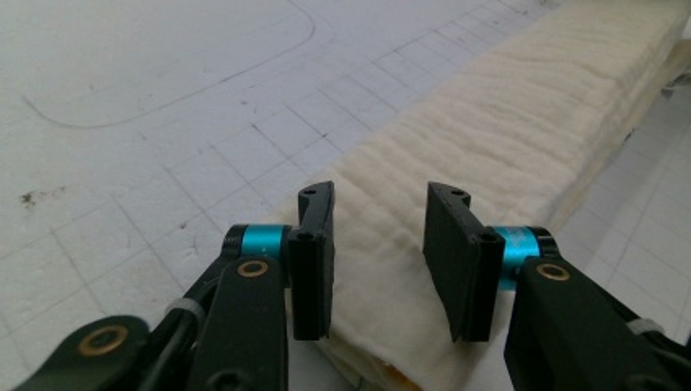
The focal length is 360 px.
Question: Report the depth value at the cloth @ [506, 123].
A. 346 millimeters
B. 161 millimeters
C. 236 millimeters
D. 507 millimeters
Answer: B

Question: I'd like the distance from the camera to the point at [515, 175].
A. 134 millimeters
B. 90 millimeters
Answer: A

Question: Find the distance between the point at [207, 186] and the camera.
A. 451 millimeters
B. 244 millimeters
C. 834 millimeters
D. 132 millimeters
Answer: D

